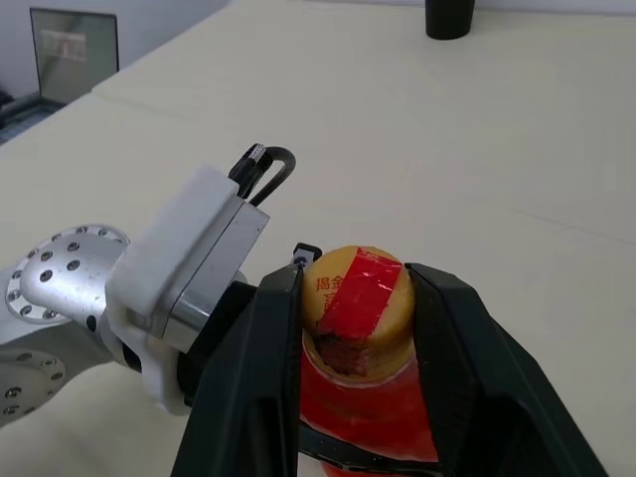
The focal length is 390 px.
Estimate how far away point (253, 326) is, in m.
0.068
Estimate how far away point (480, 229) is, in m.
0.319
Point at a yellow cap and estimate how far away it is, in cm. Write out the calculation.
Position in the image: (357, 292)
Endpoints: (358, 246), (358, 382)
Size in the image = 382 - 246 = 136 px
Actual size ~ 3.2 cm
Depth = focal length * actual size / size in the image = 390 * 3.2 / 136 = 9.2 cm
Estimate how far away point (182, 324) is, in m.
0.115
